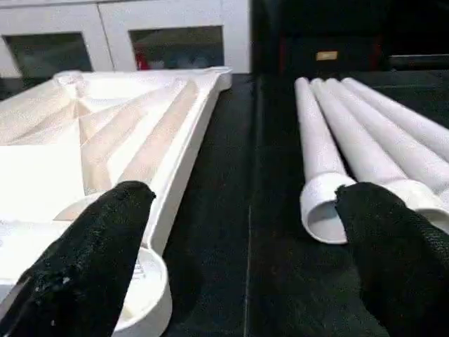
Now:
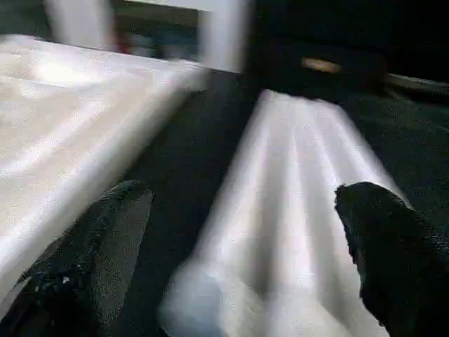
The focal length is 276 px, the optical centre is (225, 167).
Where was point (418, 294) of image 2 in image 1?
on the gripper
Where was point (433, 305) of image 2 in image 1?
on the gripper
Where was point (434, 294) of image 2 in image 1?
on the gripper
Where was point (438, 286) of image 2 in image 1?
on the gripper
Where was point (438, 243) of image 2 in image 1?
on the gripper
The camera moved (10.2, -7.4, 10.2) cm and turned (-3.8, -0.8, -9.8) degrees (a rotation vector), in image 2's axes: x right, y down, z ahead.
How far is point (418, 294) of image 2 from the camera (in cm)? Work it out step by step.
Same point in image 1: it moves with the camera, so can't triangulate
Estimated depth ~ 6.2 cm
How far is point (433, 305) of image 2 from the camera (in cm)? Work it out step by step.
Same point in image 1: it moves with the camera, so can't triangulate
Estimated depth ~ 5.8 cm
